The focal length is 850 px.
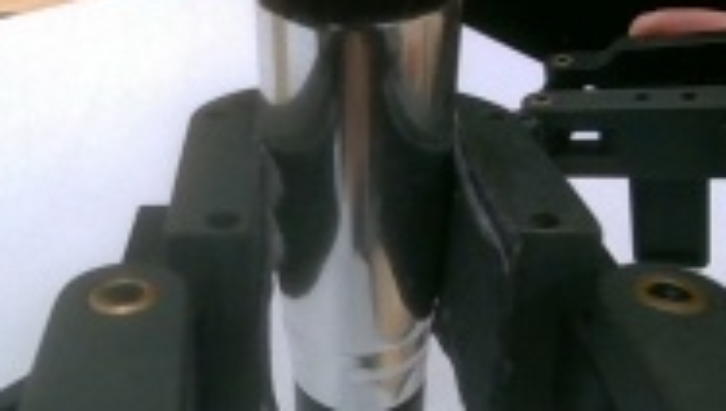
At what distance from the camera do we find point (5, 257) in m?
0.30

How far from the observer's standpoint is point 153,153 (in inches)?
14.58

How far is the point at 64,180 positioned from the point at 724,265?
300mm

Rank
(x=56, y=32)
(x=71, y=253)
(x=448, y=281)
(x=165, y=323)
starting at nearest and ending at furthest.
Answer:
(x=165, y=323) → (x=448, y=281) → (x=71, y=253) → (x=56, y=32)

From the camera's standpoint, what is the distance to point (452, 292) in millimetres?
95

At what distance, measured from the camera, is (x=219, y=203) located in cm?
8.1

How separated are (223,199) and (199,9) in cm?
43.7

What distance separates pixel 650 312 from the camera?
74 millimetres

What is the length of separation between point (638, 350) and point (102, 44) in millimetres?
407

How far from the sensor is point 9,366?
262 mm

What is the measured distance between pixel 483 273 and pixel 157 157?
304 mm

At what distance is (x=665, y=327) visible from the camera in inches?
2.82

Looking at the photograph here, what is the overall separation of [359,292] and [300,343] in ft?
0.04

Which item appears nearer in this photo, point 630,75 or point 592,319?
point 592,319

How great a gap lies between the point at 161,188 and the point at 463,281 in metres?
0.28

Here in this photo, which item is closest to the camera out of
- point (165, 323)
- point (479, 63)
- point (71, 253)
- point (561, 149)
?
point (165, 323)

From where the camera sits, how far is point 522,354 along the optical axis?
0.265ft

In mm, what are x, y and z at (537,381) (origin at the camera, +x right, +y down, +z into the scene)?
(16, 16, 82)

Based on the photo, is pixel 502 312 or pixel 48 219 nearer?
pixel 502 312

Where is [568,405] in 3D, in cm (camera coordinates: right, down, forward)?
(1.8, 1.8, 8.2)

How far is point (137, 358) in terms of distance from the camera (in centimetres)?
6.4

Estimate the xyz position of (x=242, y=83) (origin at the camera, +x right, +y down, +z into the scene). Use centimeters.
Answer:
(-6.4, -6.5, 43.8)

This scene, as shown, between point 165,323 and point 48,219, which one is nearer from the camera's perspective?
point 165,323
